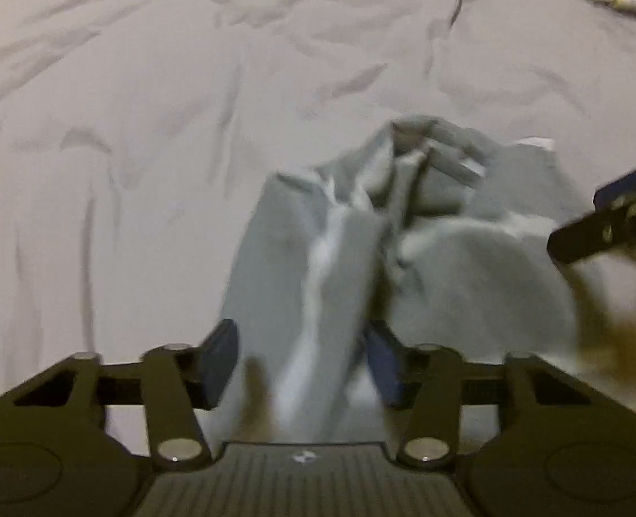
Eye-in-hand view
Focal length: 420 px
Query: Which is further off, the surface at (73, 291) or the surface at (232, 33)?
Options: the surface at (232, 33) | the surface at (73, 291)
Result: the surface at (232, 33)
Query: Tell me how far into the scene the pale bed sheet at (85, 121) sits, measured from the camera.
Options: 34.5 centimeters | 237.6 centimeters | 124.8 centimeters | 65.6 centimeters
Result: 34.5 centimeters
Query: Looking at this photo, what's the depth of the surface at (375, 102)?
Options: 148.3 centimeters | 70.5 centimeters | 33.5 centimeters | 15.9 centimeters
Result: 33.5 centimeters
Query: Depth difference? the surface at (588, 88) vs. the surface at (6, 377).
Options: 4.5 centimeters | 12.2 centimeters | 2.7 centimeters | 7.4 centimeters
Result: 7.4 centimeters
Query: what is distance of the surface at (449, 7) to the camera
Options: 39.0 centimeters | 19.1 centimeters
Result: 39.0 centimeters
